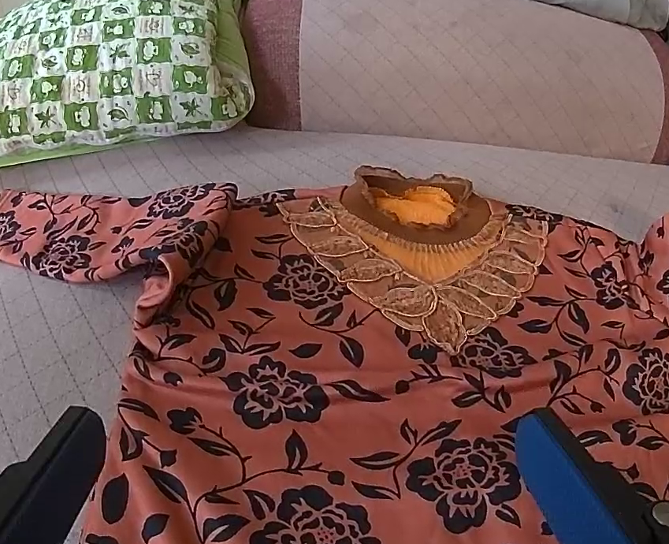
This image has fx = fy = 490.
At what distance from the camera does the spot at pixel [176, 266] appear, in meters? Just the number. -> 0.355
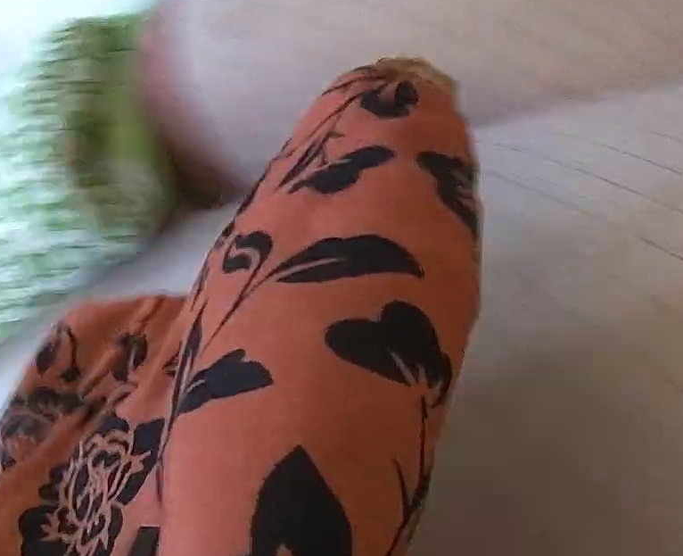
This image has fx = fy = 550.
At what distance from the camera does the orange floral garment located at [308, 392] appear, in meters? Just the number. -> 0.091
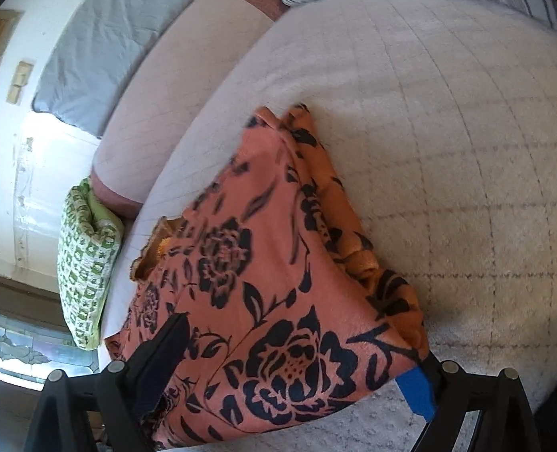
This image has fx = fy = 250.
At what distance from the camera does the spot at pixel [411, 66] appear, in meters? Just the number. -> 0.153
